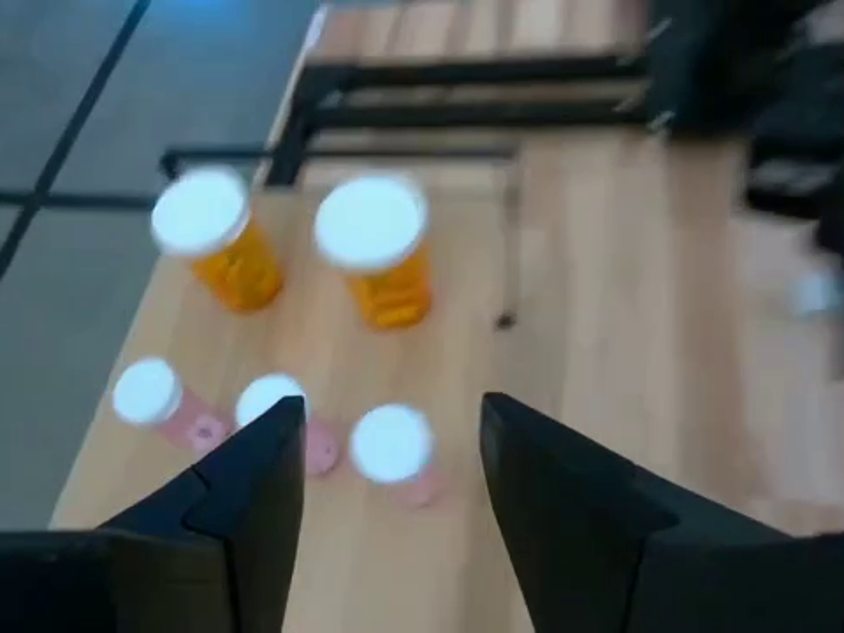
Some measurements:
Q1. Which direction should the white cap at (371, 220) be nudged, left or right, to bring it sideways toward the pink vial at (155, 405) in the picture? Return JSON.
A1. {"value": "left"}

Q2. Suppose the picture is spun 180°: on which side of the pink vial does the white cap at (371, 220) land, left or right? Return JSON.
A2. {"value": "left"}

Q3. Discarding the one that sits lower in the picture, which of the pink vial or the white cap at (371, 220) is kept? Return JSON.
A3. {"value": "the white cap"}

